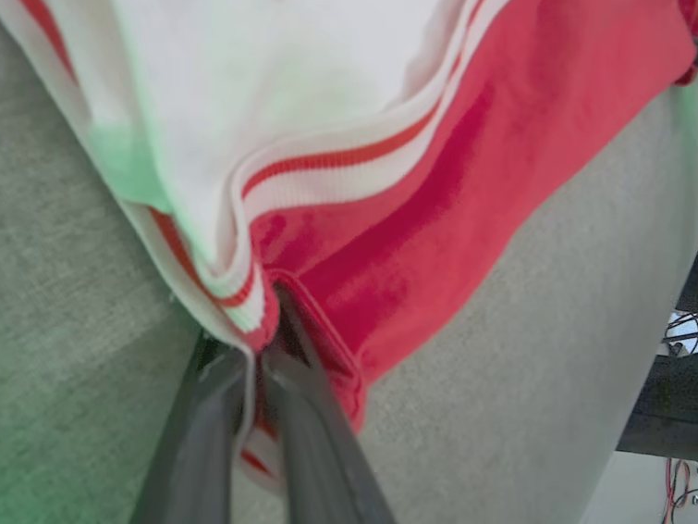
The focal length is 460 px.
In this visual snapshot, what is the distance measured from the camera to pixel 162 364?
85 millimetres

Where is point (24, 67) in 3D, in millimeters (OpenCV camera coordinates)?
(-55, -33, 67)

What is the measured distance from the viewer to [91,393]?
0.254 feet

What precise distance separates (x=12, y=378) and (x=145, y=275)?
28 millimetres

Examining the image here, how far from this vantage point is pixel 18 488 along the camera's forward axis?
0.071 meters

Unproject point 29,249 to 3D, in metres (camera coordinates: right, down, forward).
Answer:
(-0.054, -0.002, 0.070)

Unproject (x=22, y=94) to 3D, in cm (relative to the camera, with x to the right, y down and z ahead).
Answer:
(-5.5, -2.8, 6.7)

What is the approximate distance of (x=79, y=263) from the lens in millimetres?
75

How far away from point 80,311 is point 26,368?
0.042 feet

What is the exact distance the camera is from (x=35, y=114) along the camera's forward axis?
0.069m

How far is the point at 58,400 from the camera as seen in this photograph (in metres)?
0.074

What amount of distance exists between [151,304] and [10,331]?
0.024 metres

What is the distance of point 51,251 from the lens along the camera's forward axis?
0.072 metres

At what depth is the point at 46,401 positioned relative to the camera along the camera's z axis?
7.3cm

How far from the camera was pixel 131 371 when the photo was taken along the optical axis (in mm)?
82
